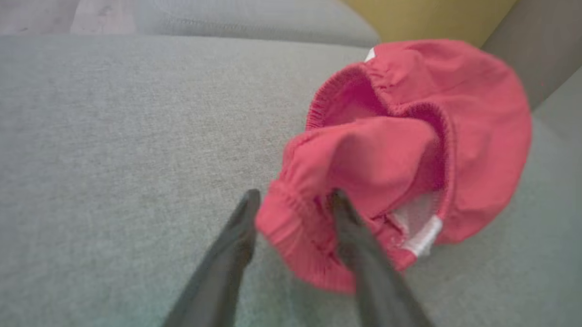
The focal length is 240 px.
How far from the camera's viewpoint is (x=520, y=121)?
0.17m

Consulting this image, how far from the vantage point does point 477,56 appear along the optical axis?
187mm

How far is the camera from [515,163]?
156 millimetres

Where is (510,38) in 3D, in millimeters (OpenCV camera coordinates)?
(631, -363, 657)

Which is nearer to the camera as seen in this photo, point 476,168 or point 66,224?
point 66,224

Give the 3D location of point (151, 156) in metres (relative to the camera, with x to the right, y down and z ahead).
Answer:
(-0.079, -0.004, 0.134)

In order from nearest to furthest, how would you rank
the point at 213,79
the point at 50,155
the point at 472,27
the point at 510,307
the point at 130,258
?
the point at 130,258
the point at 50,155
the point at 510,307
the point at 213,79
the point at 472,27

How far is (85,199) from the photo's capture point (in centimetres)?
10.8

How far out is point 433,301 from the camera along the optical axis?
125 millimetres

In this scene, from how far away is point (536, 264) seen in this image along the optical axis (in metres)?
0.17

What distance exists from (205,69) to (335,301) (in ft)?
0.69

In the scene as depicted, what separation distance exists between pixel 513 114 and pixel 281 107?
0.596ft

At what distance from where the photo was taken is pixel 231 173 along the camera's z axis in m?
0.14

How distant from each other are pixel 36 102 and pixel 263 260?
0.17 m

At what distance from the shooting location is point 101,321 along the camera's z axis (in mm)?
81

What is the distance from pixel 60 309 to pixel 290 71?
0.822 ft

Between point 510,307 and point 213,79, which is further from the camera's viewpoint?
point 213,79

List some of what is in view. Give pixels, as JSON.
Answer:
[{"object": "small white strip", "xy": [422, 239]}]
